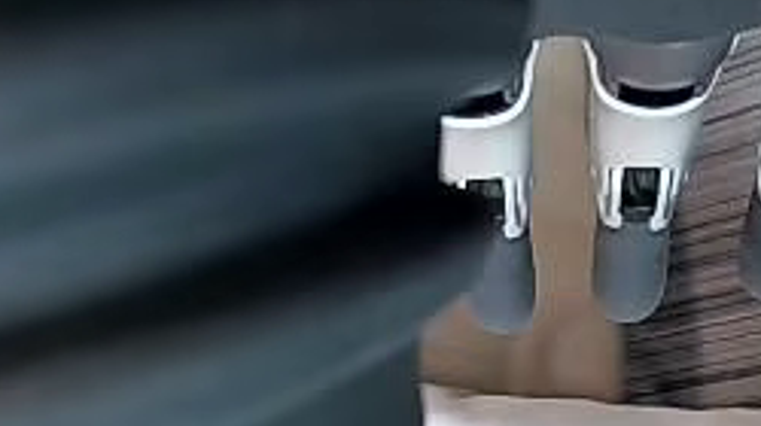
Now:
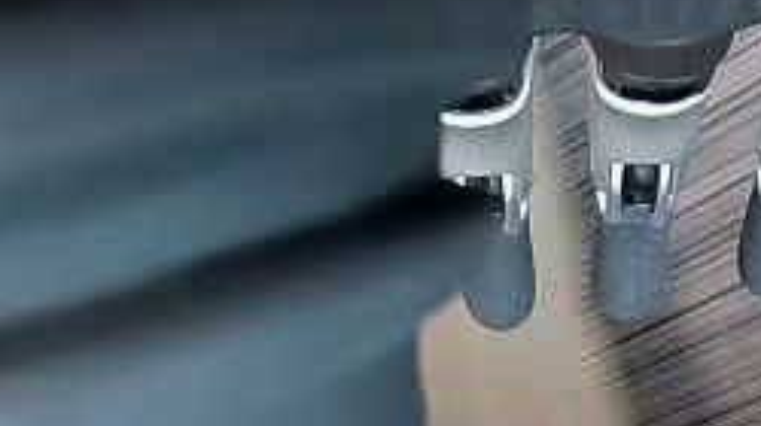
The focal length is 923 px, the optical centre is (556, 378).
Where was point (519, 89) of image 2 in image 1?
on the gripper
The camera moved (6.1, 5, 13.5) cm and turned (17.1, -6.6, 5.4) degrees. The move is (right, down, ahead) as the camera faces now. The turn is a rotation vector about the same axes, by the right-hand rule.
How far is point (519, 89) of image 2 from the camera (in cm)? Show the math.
In image 1: it moves with the camera, so can't triangulate
Depth by eye ≈ 12.1 cm
